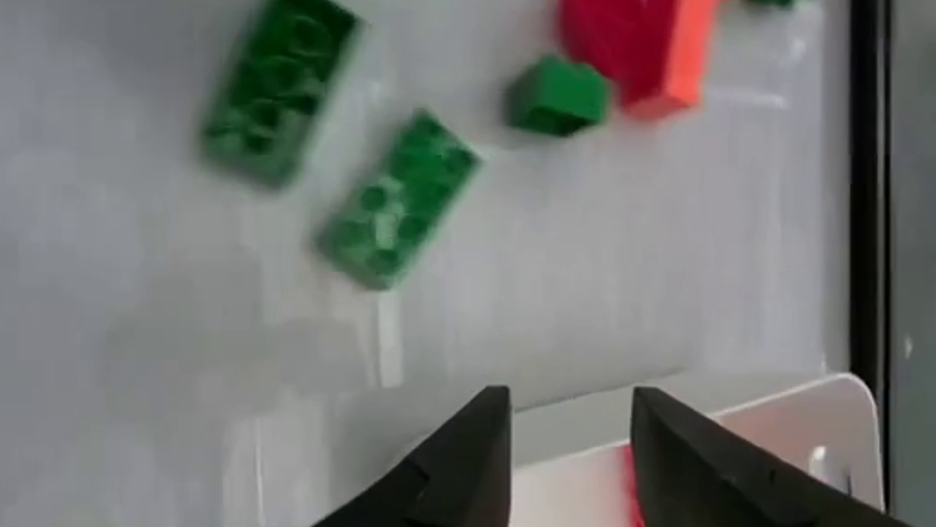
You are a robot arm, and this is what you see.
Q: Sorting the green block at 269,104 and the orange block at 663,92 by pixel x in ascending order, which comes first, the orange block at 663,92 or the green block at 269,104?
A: The green block.
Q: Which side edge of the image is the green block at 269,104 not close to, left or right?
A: Right.
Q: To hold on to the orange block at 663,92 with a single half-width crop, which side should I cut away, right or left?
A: Left.
